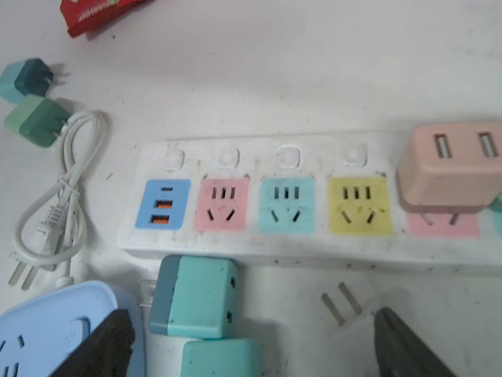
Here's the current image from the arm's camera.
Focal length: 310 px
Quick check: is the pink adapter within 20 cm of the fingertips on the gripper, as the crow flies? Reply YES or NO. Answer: YES
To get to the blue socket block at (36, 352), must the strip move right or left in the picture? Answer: left
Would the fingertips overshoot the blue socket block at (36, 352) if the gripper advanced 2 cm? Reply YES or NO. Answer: NO
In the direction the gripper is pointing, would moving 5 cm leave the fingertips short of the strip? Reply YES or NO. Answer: YES
